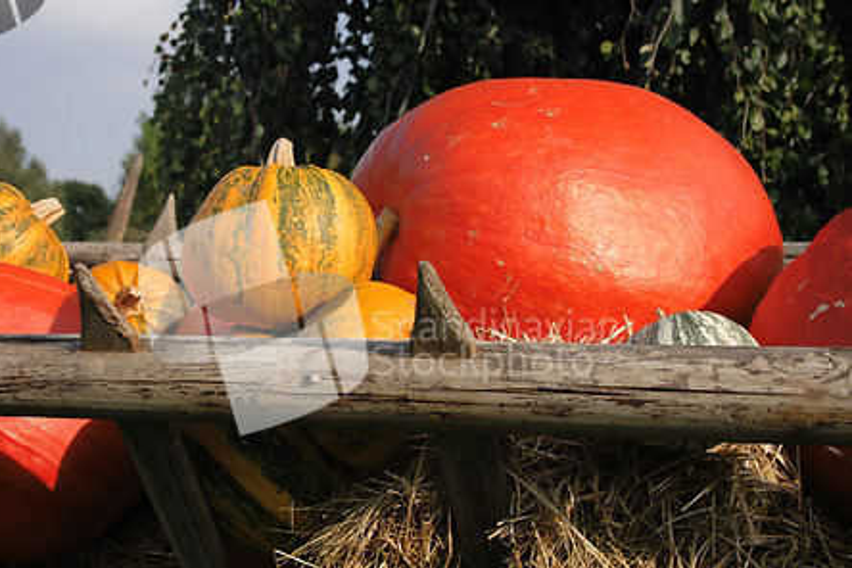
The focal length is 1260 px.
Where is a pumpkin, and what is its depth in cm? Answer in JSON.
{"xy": [568, 206], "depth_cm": 128.0}
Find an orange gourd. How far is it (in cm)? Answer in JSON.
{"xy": [142, 296], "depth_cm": 135.7}
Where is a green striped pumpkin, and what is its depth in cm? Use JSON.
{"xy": [277, 242], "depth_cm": 117.7}
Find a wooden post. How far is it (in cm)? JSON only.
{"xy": [167, 476], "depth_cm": 112.5}
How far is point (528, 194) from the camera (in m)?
1.29
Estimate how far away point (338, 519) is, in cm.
115.9
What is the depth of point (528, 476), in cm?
107.9
